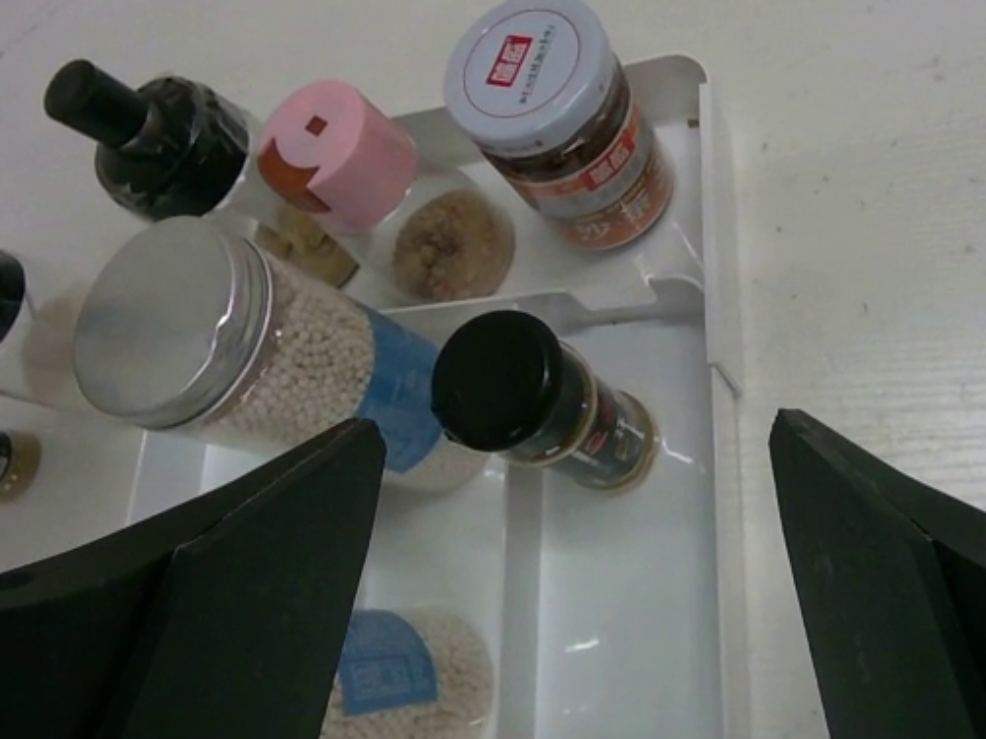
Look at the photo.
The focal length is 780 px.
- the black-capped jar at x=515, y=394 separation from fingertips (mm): 64
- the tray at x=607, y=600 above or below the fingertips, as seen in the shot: below
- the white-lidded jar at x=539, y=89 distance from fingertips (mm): 150
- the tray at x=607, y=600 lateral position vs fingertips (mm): right by 8
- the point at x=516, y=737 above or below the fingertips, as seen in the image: below
